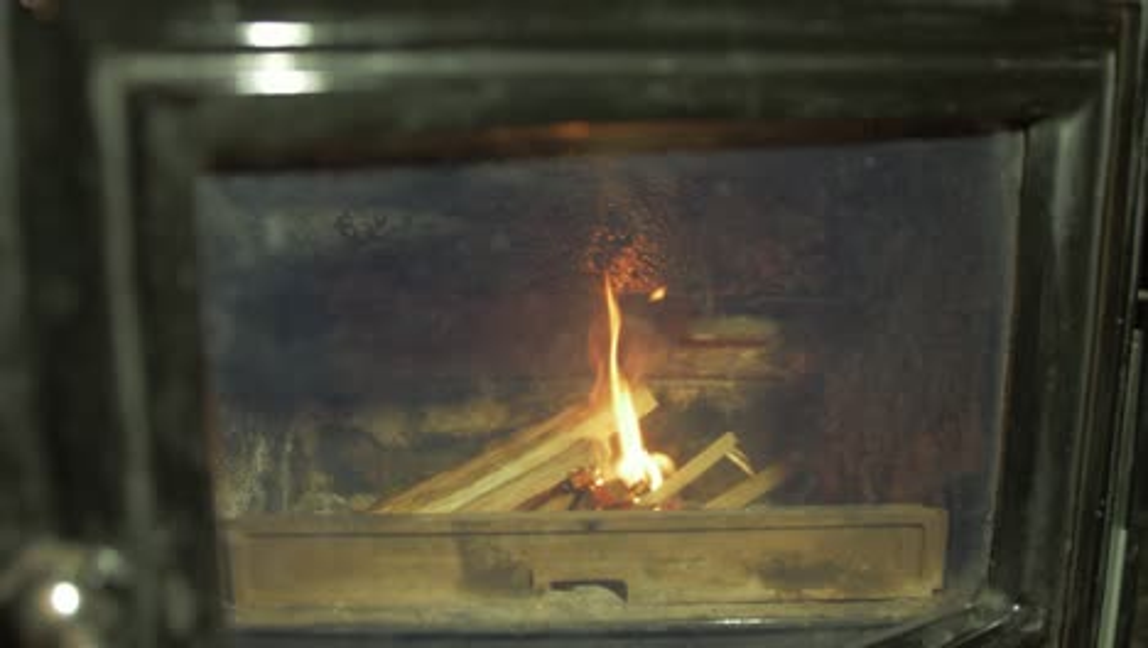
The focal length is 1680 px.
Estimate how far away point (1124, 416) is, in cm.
82.5
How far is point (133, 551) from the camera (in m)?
0.675
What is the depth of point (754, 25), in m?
0.705
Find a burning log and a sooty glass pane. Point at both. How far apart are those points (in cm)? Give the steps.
Burning log: pixel (511, 460), depth ≈ 94.3 cm
Sooty glass pane: pixel (624, 342), depth ≈ 91.6 cm
Difference in the image plane ≈ 9.1 cm
Depth difference = 94.3 − 91.6 = 2.7 cm
Total distance = √(difference in the image plane² + depth difference²) = √(9.1² + 2.7²) = 9.5 cm
